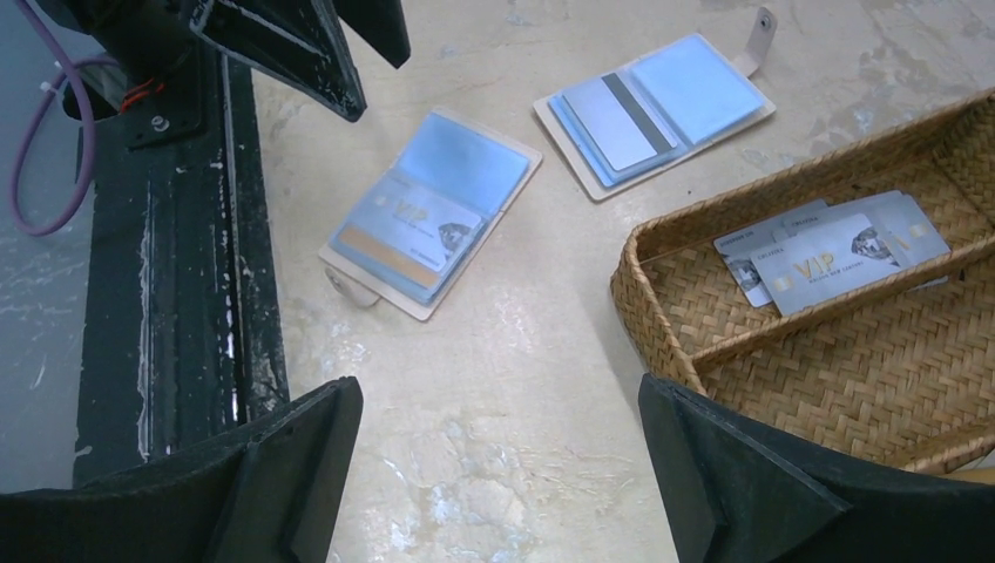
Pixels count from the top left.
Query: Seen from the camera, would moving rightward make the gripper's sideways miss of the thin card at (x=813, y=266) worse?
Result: No
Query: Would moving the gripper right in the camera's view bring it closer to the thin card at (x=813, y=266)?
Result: Yes
